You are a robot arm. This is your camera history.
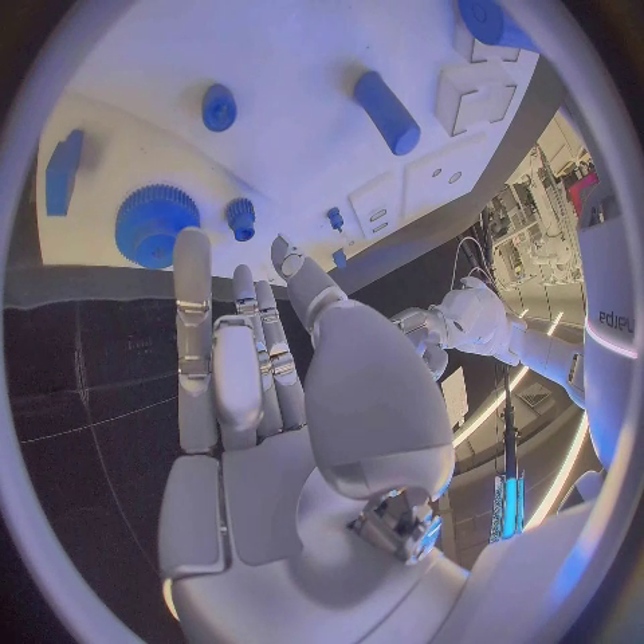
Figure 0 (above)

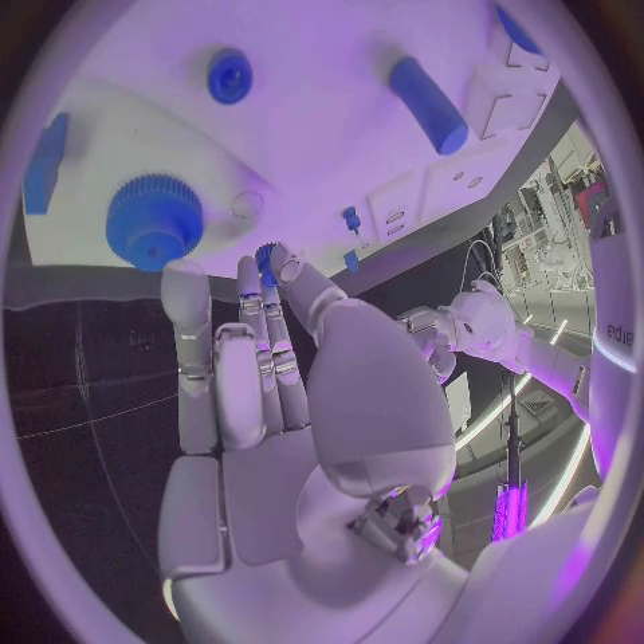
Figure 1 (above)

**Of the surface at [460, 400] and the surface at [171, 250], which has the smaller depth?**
The surface at [171, 250].

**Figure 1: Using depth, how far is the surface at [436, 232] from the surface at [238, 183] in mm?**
395 millimeters.

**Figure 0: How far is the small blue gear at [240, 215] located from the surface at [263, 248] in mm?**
77 millimeters.

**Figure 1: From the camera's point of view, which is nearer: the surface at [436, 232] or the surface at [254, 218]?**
The surface at [254, 218].

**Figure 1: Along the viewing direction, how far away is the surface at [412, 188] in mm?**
147 millimeters.

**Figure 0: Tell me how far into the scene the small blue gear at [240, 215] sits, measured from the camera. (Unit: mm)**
113 millimeters.

